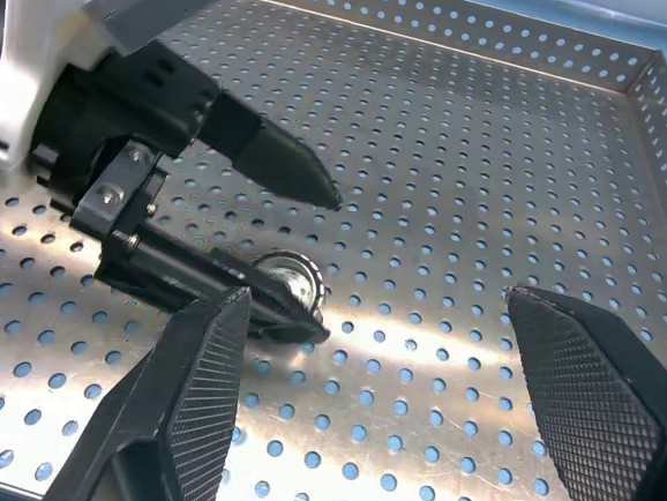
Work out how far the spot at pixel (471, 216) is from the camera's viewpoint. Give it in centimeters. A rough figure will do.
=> 32
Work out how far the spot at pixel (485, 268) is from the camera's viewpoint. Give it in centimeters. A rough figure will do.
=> 30
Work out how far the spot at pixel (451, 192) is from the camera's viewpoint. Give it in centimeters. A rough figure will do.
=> 34
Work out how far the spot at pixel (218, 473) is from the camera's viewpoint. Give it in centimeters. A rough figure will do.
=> 8
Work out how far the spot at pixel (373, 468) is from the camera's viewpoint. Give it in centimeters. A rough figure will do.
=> 21
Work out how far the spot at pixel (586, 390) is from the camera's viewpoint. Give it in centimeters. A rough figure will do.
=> 7
